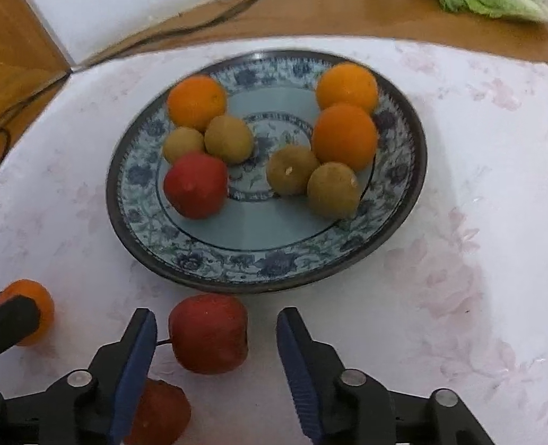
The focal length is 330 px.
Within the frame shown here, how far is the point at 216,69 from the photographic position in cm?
21.6

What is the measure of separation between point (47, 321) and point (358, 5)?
0.395 metres

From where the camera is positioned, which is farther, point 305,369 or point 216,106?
point 216,106

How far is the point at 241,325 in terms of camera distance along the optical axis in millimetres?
113

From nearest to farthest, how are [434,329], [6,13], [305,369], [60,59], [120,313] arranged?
[305,369], [434,329], [120,313], [6,13], [60,59]

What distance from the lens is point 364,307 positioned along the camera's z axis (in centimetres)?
13.2

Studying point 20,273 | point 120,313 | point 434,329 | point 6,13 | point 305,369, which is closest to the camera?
point 305,369

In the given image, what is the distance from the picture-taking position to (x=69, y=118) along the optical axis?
0.261m

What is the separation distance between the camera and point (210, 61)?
0.267 meters

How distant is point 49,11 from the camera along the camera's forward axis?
0.913ft

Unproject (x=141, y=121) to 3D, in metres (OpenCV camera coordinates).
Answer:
(-0.086, -0.068, 0.197)

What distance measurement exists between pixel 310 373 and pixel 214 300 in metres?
0.049

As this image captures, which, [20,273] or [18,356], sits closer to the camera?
[18,356]

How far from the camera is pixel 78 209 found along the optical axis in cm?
18.7

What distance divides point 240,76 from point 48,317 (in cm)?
19.6

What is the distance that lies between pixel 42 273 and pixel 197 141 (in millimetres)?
127

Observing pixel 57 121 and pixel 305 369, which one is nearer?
pixel 305 369

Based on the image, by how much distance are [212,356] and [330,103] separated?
13.3 centimetres

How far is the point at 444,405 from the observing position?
65 millimetres

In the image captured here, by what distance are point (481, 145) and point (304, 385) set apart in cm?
17.1

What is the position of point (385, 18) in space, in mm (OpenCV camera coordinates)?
(122, -204, 273)

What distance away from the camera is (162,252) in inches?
5.74

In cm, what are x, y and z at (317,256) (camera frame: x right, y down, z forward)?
(1.8, 1.4, 13.5)
